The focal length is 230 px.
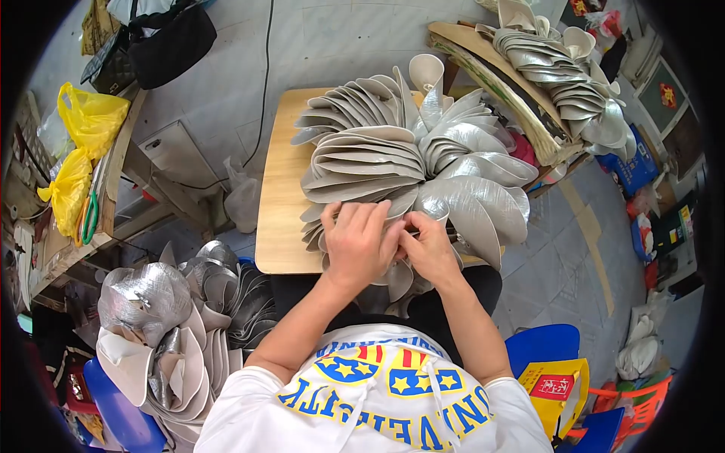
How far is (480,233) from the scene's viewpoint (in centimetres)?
31.4

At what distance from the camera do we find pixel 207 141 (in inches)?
27.78

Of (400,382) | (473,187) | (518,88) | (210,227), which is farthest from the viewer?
(210,227)

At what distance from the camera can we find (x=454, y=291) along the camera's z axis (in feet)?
0.90

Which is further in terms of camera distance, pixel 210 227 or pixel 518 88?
pixel 210 227

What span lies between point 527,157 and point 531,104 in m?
0.69

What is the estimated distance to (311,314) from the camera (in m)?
0.29

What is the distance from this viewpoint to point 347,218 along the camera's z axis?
11.47 inches

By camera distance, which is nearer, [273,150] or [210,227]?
[273,150]

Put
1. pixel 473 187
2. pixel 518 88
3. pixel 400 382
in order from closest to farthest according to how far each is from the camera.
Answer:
1. pixel 400 382
2. pixel 473 187
3. pixel 518 88

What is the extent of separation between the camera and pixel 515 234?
316 mm

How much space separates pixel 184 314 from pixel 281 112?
1.930 ft

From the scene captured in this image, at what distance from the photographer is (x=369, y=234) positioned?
27.1cm

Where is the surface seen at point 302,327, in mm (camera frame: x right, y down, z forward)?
(-75, 144, 287)

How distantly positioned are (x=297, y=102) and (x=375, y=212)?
0.50 metres

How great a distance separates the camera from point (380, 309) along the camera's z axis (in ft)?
2.88

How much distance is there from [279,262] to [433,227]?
0.32 m

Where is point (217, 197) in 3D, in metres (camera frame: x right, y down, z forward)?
(-0.637, -0.113, 0.912)

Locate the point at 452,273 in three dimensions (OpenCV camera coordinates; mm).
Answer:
(121, 66, 274)

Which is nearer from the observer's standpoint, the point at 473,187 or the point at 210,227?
the point at 473,187

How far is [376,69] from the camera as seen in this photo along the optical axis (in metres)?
0.75

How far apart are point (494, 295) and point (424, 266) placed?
1.246ft

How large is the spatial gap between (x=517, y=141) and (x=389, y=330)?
1163mm
